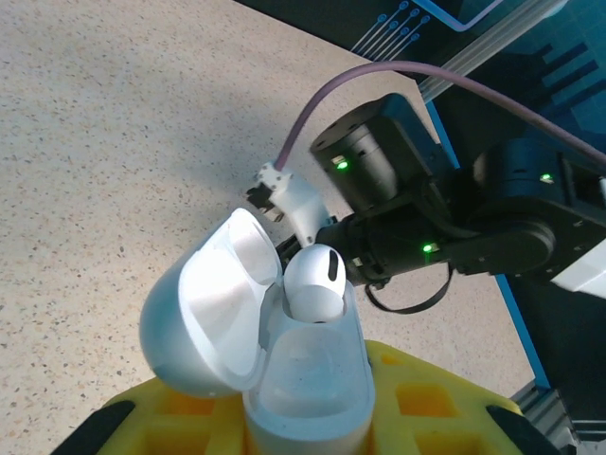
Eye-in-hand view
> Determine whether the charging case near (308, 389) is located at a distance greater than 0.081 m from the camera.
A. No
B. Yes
A
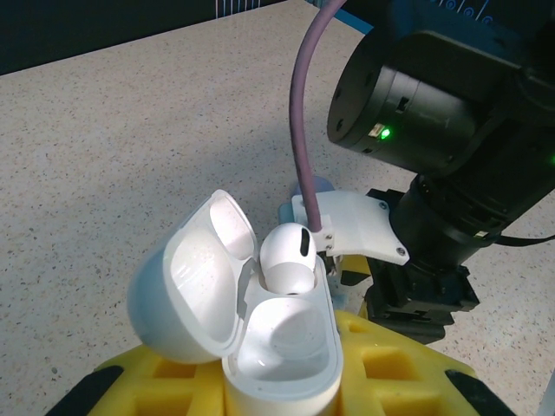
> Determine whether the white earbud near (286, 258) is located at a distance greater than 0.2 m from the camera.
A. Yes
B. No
B
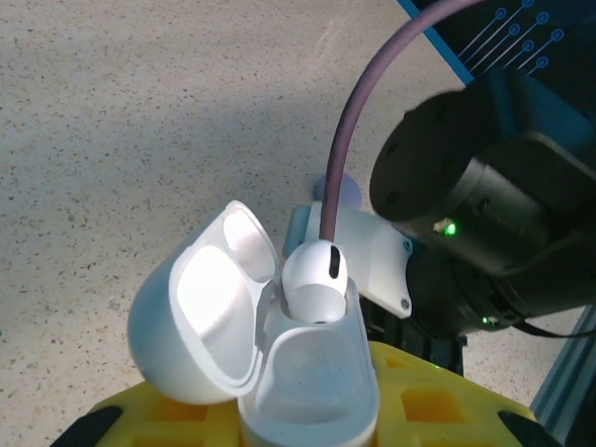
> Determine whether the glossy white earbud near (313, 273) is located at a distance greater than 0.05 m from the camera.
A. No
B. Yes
B
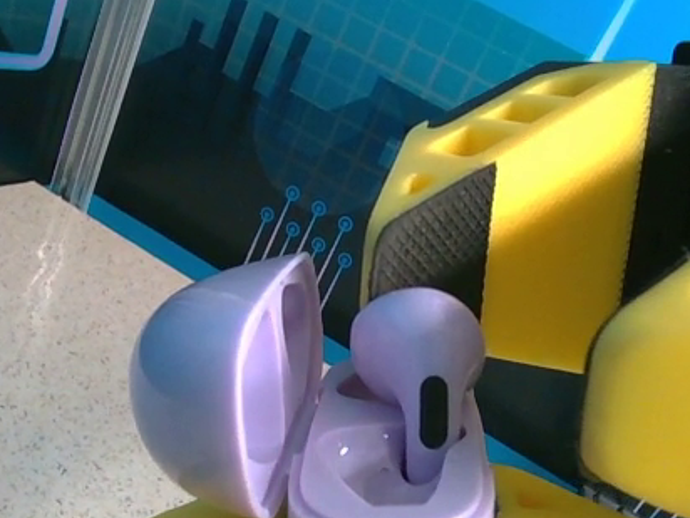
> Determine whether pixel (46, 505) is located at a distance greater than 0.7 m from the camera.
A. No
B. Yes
A
